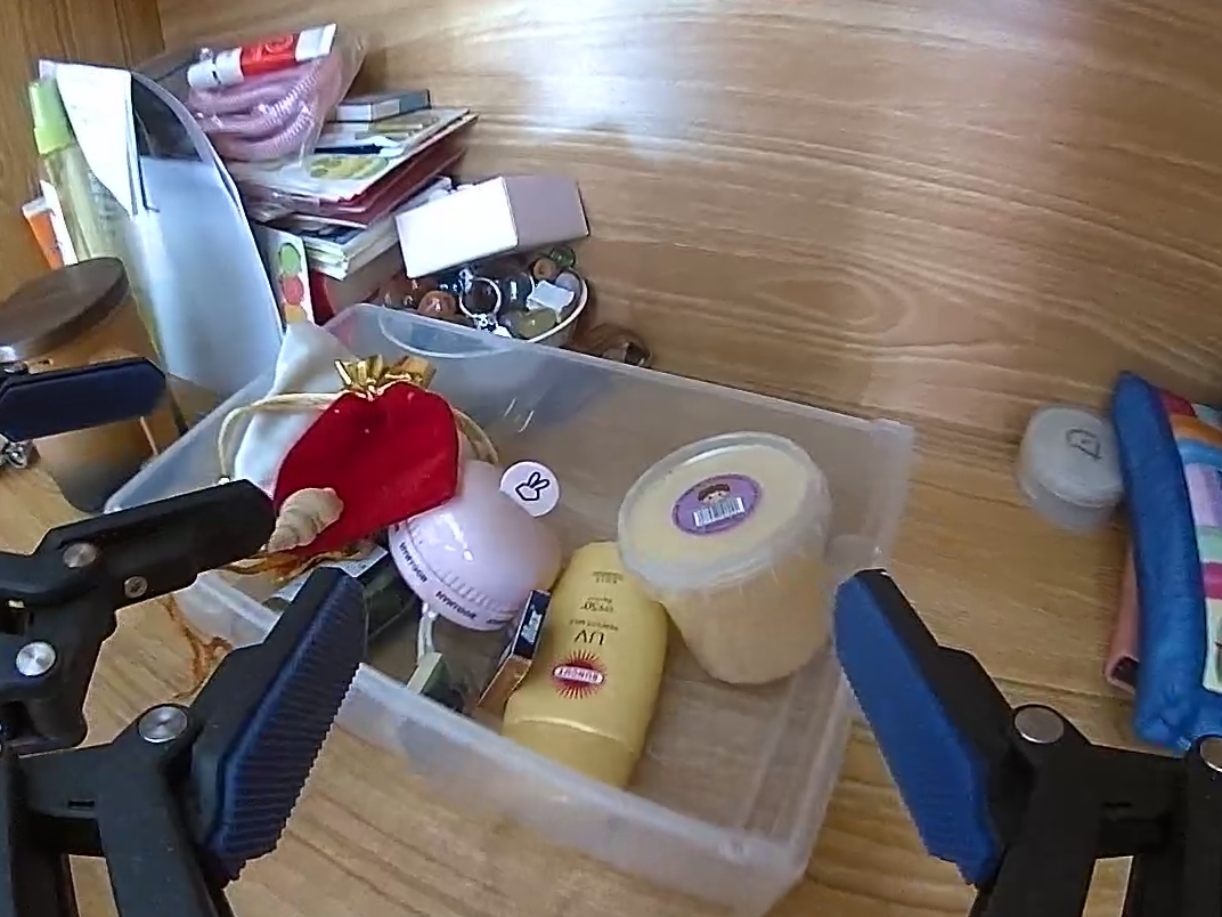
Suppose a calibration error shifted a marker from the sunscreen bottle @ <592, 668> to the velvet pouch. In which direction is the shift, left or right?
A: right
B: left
B: left
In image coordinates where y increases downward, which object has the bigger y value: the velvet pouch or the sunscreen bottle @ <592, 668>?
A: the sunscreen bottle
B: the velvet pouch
A: the sunscreen bottle
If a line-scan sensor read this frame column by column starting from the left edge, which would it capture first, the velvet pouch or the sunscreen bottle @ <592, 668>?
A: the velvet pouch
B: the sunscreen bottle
A: the velvet pouch
